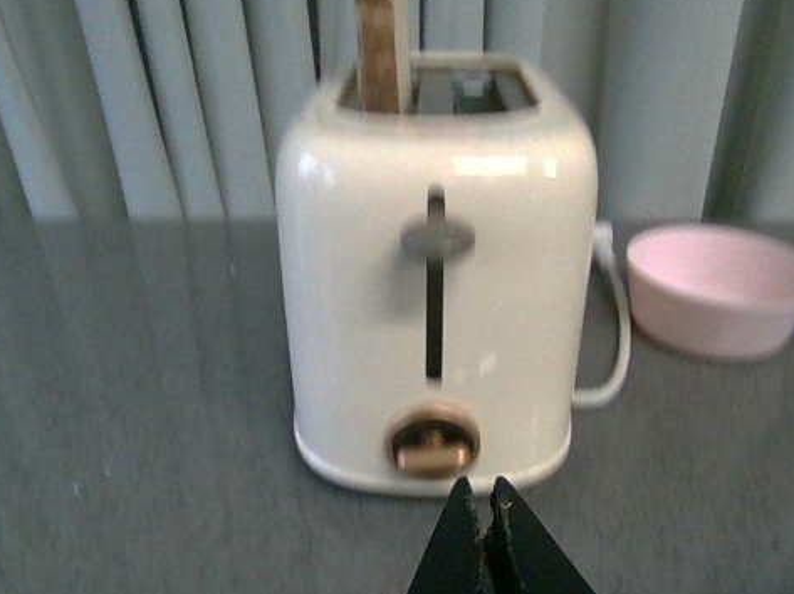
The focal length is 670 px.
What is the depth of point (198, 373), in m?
0.396
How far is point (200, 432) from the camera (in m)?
0.350
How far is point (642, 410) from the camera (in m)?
0.363
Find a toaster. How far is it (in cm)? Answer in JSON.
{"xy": [435, 224], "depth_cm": 21.5}
